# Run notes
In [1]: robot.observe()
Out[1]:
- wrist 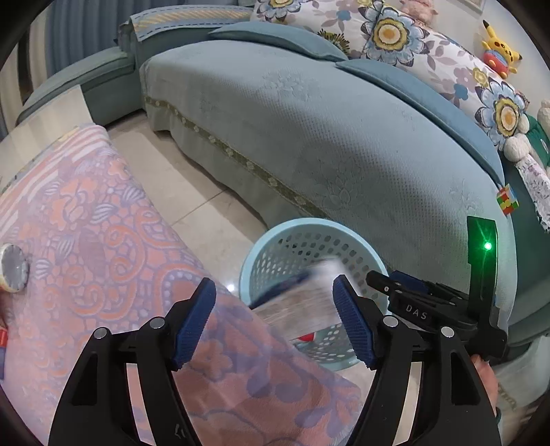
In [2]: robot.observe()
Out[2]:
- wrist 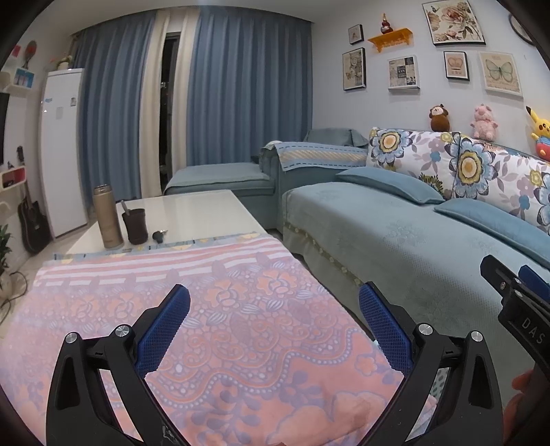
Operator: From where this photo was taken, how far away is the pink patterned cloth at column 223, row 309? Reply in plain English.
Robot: Approximately 32.1 centimeters.
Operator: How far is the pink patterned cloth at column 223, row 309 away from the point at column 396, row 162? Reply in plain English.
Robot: 119.6 centimeters
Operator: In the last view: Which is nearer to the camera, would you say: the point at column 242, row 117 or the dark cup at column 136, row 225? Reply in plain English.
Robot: The nearer one is the dark cup at column 136, row 225.
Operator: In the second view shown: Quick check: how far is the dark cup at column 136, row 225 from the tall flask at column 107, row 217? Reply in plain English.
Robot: Approximately 9.4 centimeters.
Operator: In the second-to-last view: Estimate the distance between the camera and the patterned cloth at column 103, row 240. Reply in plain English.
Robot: 14.4 centimeters or so.
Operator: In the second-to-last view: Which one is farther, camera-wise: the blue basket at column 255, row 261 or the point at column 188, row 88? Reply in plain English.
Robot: The point at column 188, row 88 is farther.
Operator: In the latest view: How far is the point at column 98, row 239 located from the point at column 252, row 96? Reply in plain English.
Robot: Around 218.8 centimeters.
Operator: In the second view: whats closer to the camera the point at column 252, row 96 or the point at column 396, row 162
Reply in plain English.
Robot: I'd say the point at column 396, row 162.
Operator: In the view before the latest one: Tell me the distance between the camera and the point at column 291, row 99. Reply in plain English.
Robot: It's 35.7 centimeters away.
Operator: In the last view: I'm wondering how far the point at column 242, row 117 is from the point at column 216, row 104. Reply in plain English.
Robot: About 33.6 centimeters.
